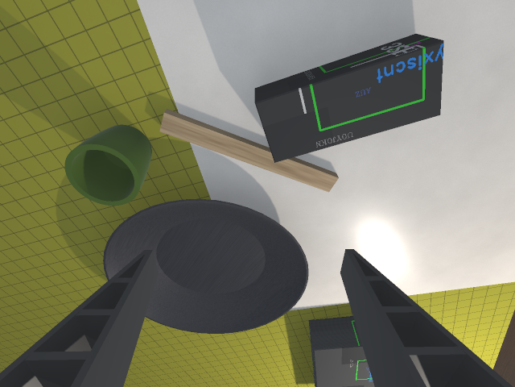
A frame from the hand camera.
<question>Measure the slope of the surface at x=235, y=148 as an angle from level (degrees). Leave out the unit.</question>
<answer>0</answer>
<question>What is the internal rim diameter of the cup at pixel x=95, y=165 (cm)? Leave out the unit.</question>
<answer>4.0</answer>
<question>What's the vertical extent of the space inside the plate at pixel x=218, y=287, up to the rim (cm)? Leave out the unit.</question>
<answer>2.5</answer>
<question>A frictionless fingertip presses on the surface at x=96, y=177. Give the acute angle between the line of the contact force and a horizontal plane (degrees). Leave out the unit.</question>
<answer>5</answer>
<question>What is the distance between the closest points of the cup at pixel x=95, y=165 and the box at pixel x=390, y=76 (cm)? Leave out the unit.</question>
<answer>8.7</answer>
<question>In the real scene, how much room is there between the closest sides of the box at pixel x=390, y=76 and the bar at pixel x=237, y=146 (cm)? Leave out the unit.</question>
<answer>0.5</answer>
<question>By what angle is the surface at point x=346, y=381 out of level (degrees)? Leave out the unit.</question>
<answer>0</answer>
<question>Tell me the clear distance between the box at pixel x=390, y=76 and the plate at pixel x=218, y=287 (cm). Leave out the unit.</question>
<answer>4.8</answer>
